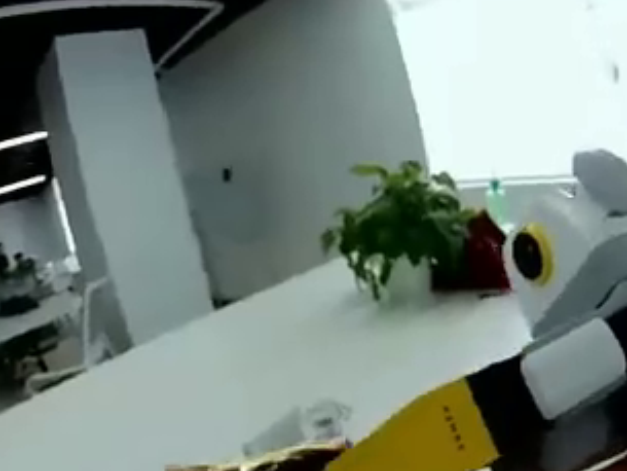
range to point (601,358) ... 4.3 in
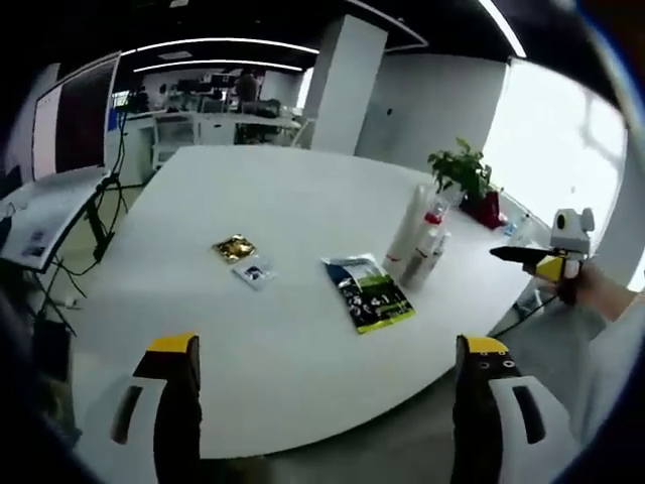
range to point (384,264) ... 16.3 in
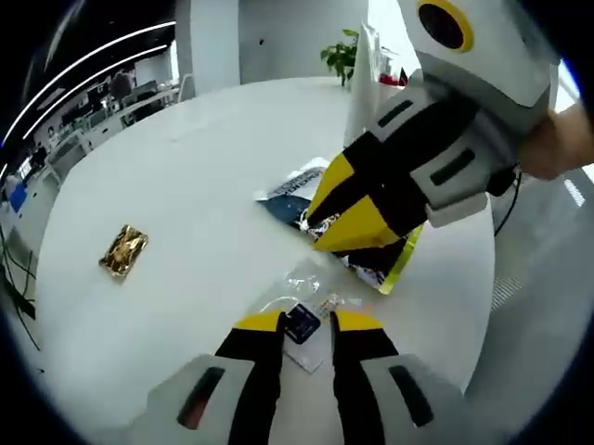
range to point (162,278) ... 5.3 in
